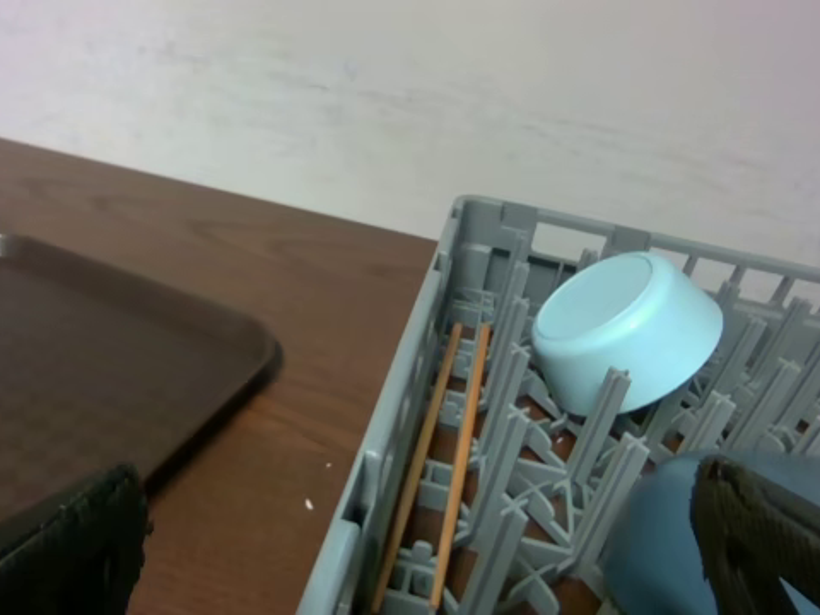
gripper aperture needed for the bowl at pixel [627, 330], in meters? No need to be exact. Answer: Around 0.11 m across.
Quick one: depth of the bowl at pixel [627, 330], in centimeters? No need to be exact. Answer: It's roughly 31 cm from the lens.
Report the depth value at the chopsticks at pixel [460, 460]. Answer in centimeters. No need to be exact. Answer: It's roughly 31 cm from the lens.
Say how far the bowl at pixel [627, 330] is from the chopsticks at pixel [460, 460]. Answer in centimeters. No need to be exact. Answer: roughly 12 cm
